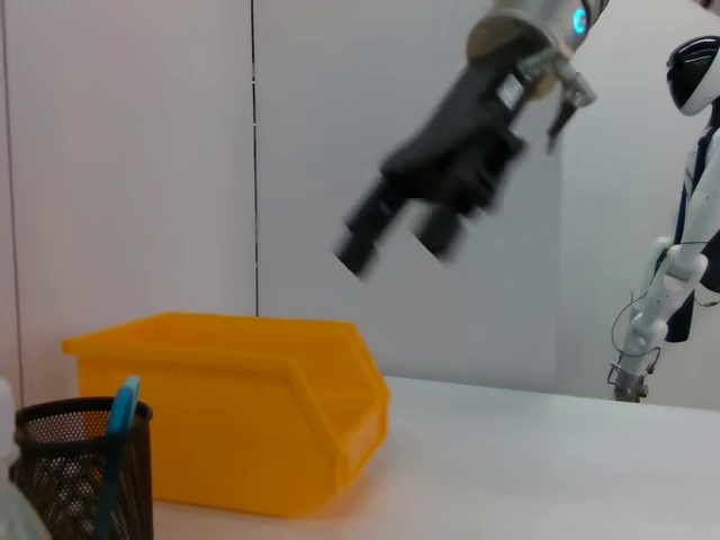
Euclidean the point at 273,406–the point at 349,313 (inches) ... 18
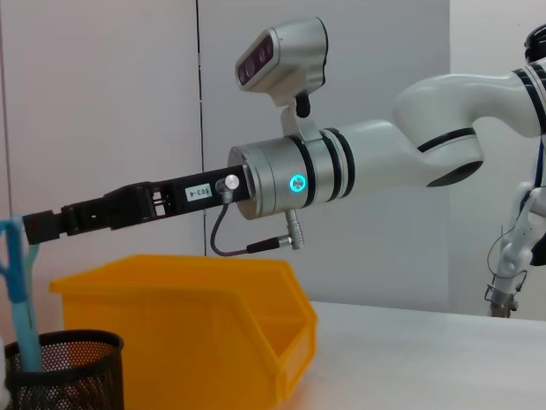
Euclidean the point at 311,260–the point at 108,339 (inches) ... 20
